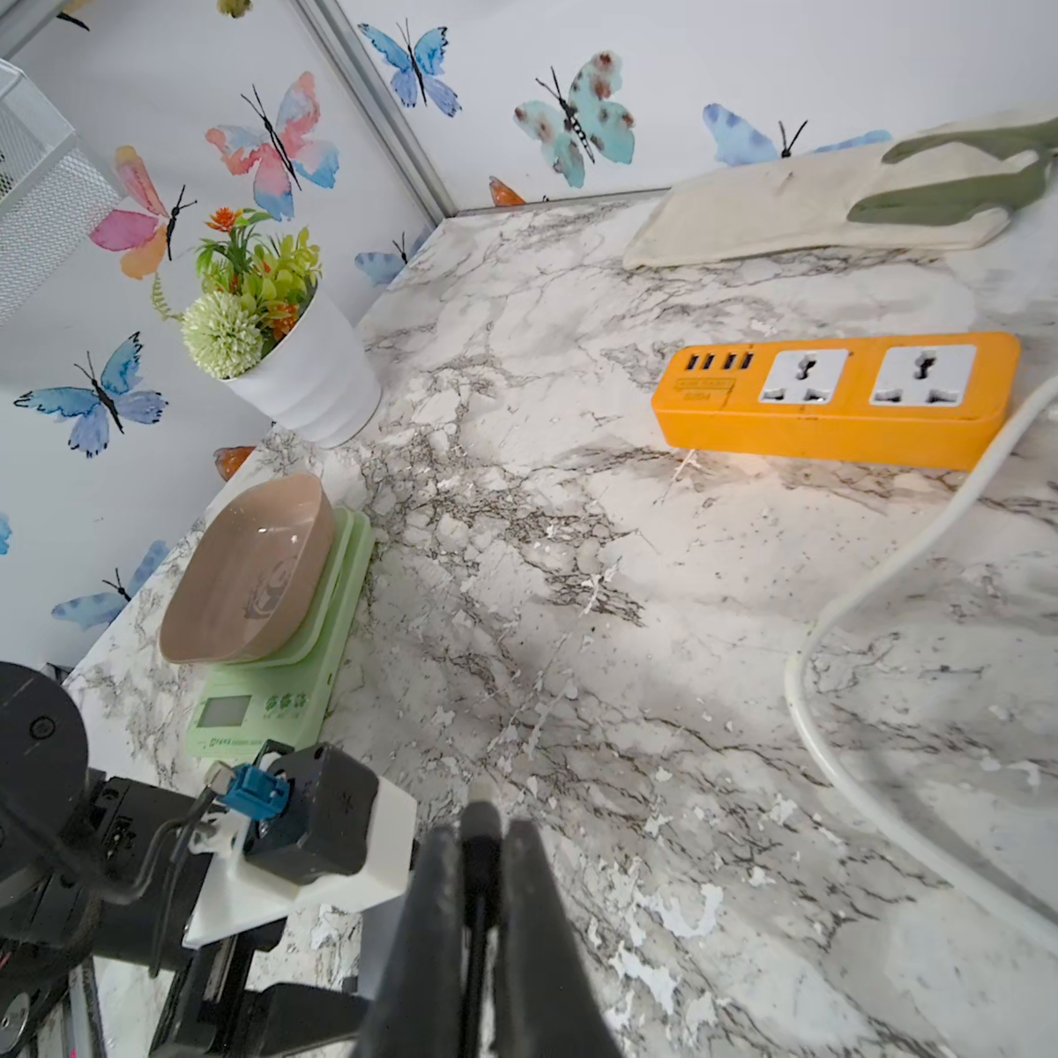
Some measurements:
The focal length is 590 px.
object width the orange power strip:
0.06 metres
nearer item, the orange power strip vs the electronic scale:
the orange power strip
